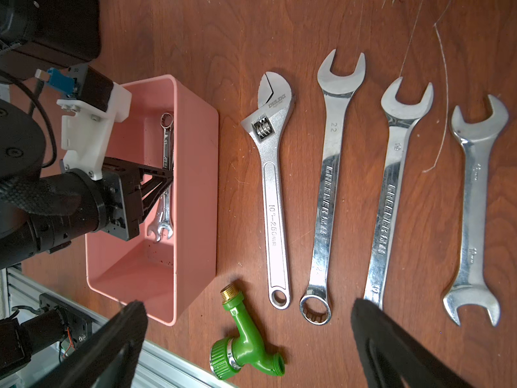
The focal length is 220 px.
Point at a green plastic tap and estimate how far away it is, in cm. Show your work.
Pixel: (233, 352)
Opposite edges: (210, 358), (257, 328)
Apparent span = sqrt((257 - 210)^2 + (358 - 328)^2) = 56 px
True span: about 6.7 cm
Depth = focal length * true span / apparent span = 220 * 6.7 / 56 = 26.3 cm
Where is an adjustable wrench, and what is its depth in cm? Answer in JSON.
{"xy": [264, 124], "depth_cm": 23.6}
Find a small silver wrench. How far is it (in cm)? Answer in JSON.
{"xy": [162, 216], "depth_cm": 32.3}
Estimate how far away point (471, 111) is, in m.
0.171
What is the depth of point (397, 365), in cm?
7.5
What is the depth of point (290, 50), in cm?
23.0
